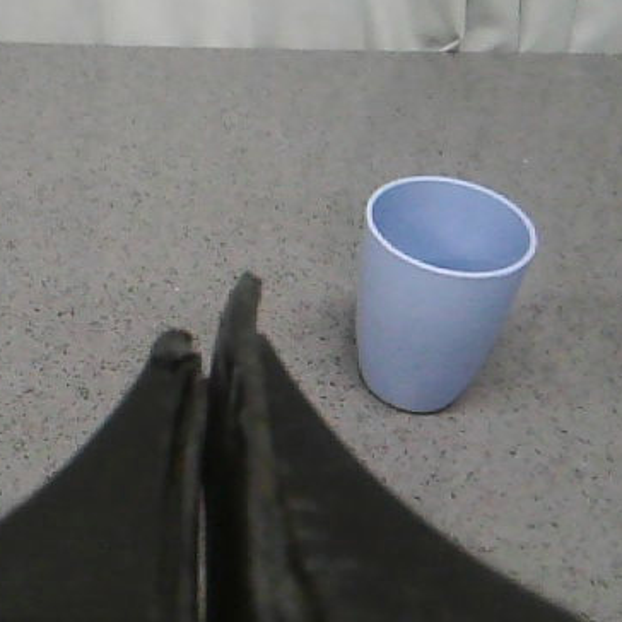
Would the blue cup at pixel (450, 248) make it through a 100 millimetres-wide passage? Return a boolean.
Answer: true
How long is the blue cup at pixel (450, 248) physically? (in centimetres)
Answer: 11.8
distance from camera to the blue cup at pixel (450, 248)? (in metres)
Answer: 0.439
